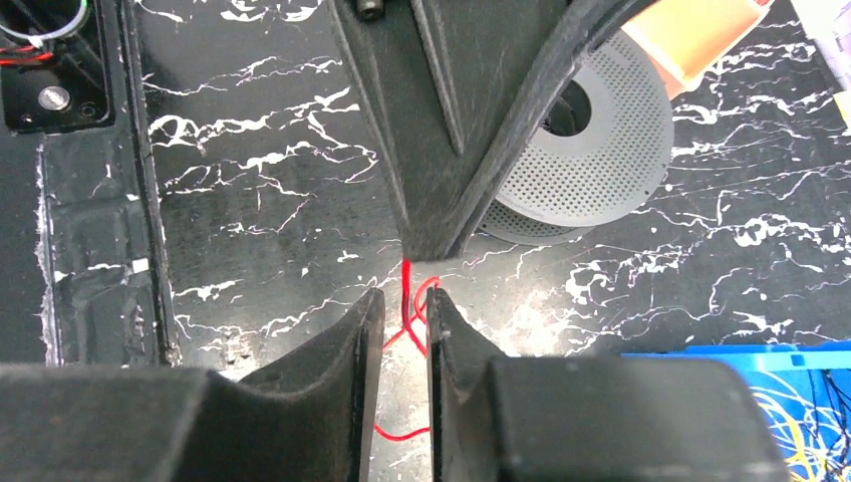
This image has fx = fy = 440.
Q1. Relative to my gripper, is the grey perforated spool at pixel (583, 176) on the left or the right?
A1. right

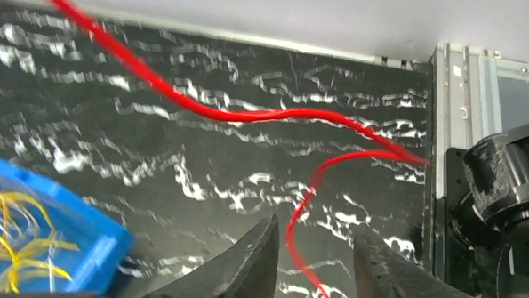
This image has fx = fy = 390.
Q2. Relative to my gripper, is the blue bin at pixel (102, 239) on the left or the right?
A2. left

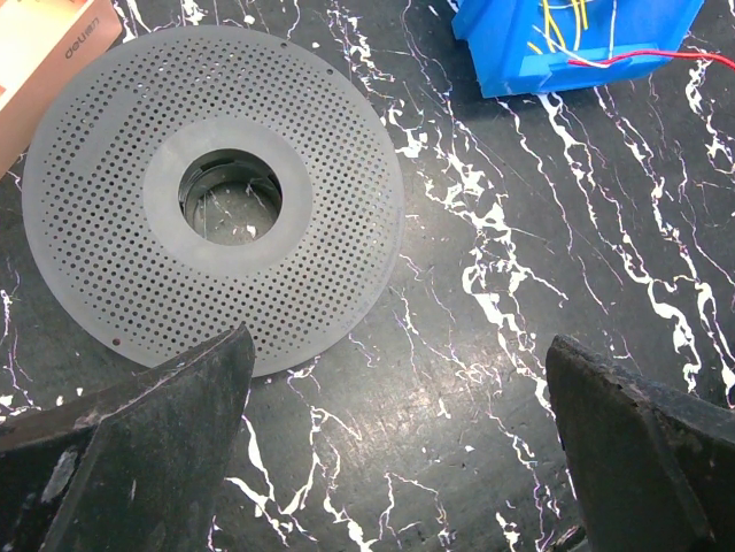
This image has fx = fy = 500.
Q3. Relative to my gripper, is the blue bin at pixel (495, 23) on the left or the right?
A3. right

